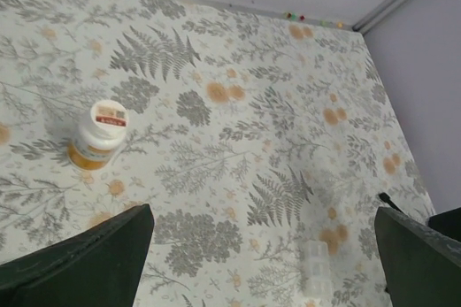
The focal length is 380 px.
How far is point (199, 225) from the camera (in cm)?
52.8
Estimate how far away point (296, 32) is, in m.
0.827
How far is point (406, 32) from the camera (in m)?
0.934
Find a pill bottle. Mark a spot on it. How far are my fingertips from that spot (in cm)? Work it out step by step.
Where the fingertips would meet: pixel (261, 214), depth ≈ 14.9 cm
Pill bottle: pixel (97, 140), depth ≈ 39.8 cm
Forward = object depth - fingertip depth = 39.8 - 14.9 = 24.9 cm
Right of the fingertips ≈ -17.6 cm
Down from the fingertips ≈ -4.6 cm
Distance = sqrt(forward^2 + right^2 + down^2) = sqrt(24.9^2 + (-17.6)^2 + (-4.6)^2) = 30.8 cm
